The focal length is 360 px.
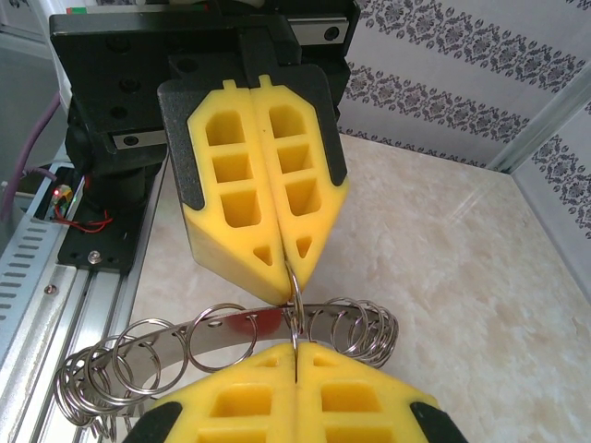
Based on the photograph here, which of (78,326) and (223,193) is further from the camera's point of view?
(78,326)

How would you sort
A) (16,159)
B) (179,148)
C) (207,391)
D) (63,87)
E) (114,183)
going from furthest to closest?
1. (16,159)
2. (114,183)
3. (63,87)
4. (179,148)
5. (207,391)

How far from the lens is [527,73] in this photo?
69.1 cm

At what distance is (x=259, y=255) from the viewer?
0.351 ft

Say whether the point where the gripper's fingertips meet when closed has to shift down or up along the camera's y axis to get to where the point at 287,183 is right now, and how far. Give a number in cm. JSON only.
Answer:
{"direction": "up", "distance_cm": 4.8}

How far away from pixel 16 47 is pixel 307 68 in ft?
2.074

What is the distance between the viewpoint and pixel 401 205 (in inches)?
23.94

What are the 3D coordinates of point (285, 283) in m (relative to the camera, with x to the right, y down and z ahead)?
(-0.003, 0.017, 0.105)

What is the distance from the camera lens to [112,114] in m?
0.124

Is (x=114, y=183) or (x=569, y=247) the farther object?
(x=569, y=247)

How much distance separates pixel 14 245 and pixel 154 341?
34.5 centimetres

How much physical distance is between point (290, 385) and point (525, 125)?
2.995 feet

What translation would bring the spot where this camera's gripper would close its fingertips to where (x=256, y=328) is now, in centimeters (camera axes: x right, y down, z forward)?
(-1.3, -0.3, 2.1)

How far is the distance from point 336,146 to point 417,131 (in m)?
0.734

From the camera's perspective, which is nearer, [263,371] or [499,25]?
[263,371]

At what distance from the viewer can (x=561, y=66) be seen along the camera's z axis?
2.247ft

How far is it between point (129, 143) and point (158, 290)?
0.903 ft

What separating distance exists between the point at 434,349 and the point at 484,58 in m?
0.537

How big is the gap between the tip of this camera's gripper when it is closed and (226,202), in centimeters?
4.8

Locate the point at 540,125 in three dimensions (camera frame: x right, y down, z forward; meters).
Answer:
(0.526, -0.216, 0.771)

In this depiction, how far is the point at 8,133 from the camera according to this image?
1.448 feet

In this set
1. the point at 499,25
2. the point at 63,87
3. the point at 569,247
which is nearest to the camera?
the point at 63,87

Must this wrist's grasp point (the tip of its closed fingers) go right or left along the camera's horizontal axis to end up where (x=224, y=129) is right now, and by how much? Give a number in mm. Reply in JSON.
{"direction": "left", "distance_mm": 22}

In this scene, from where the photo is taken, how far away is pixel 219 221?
0.334 feet

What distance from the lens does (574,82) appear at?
70.7cm

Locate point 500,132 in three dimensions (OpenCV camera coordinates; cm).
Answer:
(45.3, -20.6, 79.8)

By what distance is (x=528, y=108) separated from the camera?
755mm
